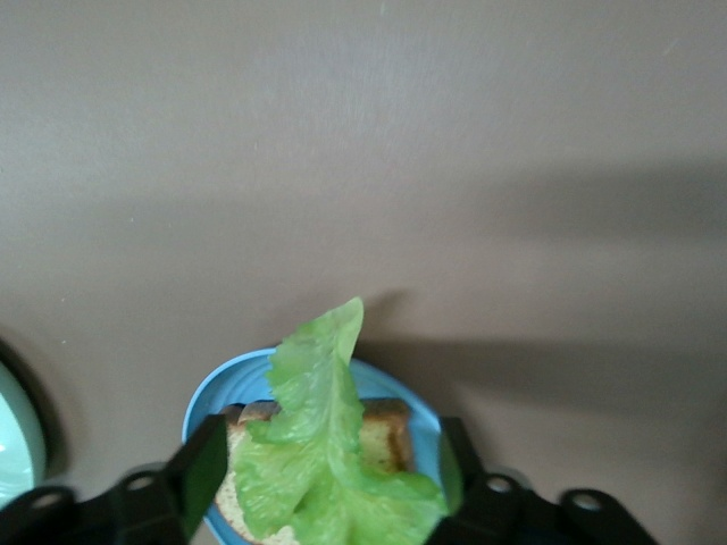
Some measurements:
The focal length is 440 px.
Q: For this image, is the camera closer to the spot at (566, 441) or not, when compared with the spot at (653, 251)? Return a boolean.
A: false
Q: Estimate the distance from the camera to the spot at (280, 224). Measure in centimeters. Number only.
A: 24.6
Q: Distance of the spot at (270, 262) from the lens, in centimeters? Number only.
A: 25.6
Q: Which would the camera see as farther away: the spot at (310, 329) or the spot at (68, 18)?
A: spot at (68, 18)
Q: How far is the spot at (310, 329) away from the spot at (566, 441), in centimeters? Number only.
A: 14.4
